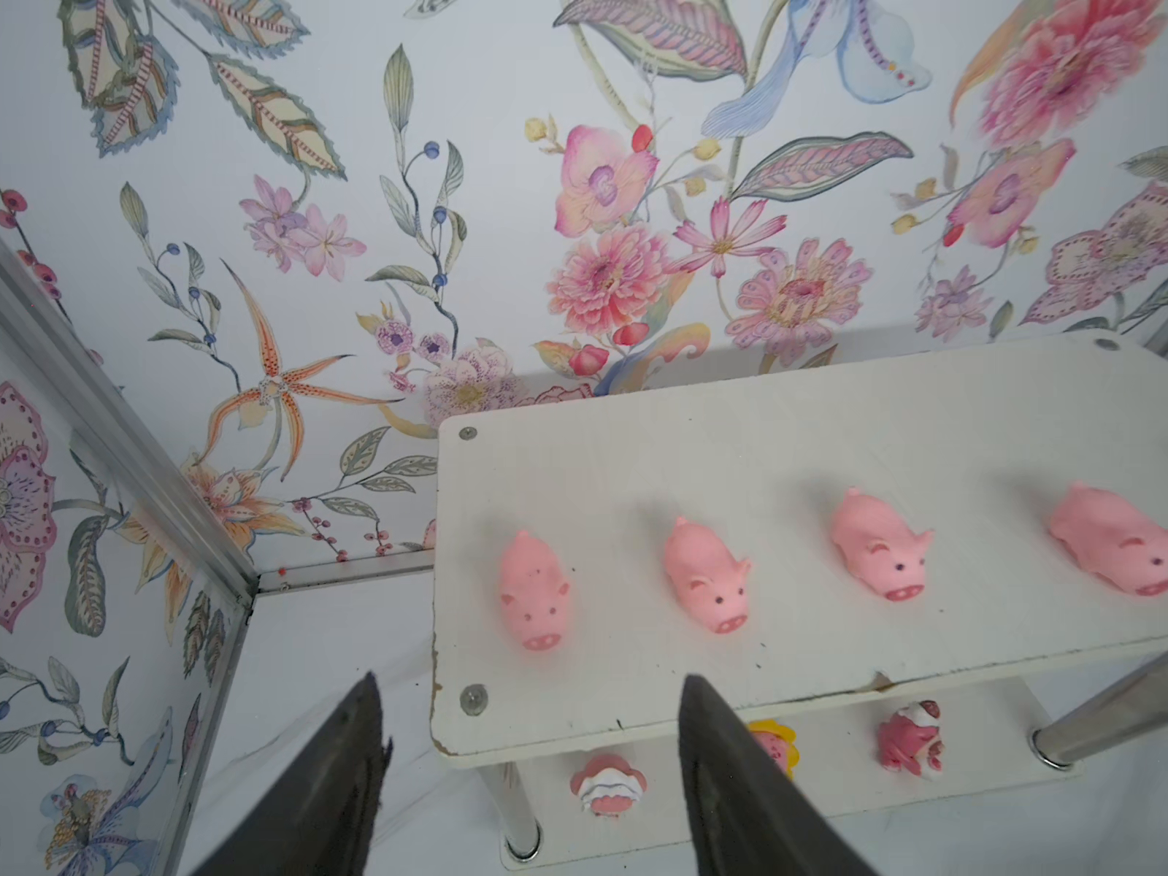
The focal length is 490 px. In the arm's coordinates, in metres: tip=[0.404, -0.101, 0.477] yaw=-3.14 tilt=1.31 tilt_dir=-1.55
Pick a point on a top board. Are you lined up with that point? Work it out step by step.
Top board: at (826, 425)
Going straight down, the gripper lands at: (549, 843)
Gap right in the picture ≈ 0.181 m
Gap up in the picture ≈ 0.197 m
Picture right, in the arm's axes = (cos(yaw), sin(yaw)) = (cos(-3.14), sin(-3.14)) = (-1.000, -0.002)
Picture up, in the arm's axes = (-sin(yaw), cos(yaw)) = (0.002, -1.000)
Move = gap right × picture right + gap up × picture up = 0.181 × (-1.000, -0.002) + 0.197 × (0.002, -1.000) = (-0.181, -0.197) m
Target = tip + move = (0.404, -0.101) + (-0.181, -0.197) = (0.223, -0.298) m
Length of the move = √((-0.181)² + (-0.197)²) = 0.268 m
Lined up (within 0.02 m)? 0.268 ≥ 0.02, so no
